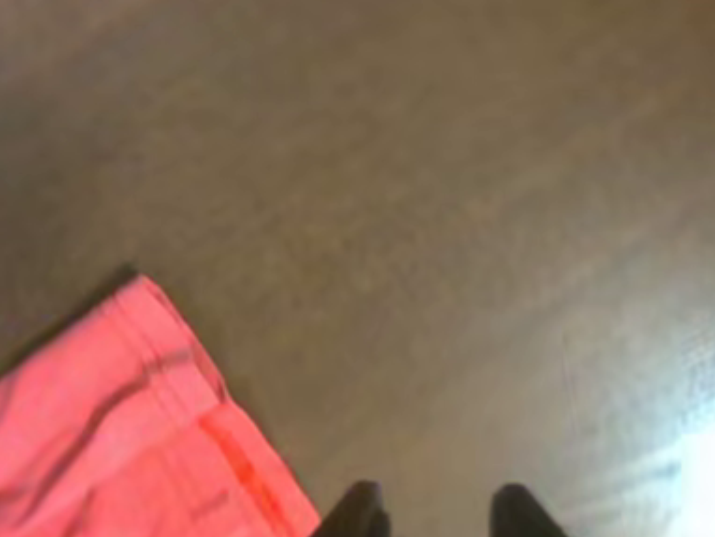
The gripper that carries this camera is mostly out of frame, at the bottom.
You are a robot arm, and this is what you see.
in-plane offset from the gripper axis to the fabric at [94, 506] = left by 13.4 cm; down by 10.3 cm
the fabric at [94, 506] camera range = 23.5 cm
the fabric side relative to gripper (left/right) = left
